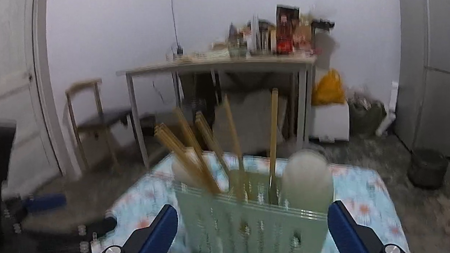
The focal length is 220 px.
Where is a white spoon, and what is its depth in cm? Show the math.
Position in the image: (308, 181)
Edges: (282, 175), (333, 184)
Size in pixels = √((333 − 282)² + (184 − 175)²) = 52 px
Real size ≈ 5.9 cm
Distance from the camera = focal length × real size / size in pixels = 220 × 5.9 / 52 = 25.0 cm
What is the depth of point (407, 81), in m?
1.614
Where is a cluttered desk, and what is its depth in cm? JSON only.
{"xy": [217, 64], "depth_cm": 105.0}
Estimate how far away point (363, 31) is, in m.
1.778
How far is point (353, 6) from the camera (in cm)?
169.9
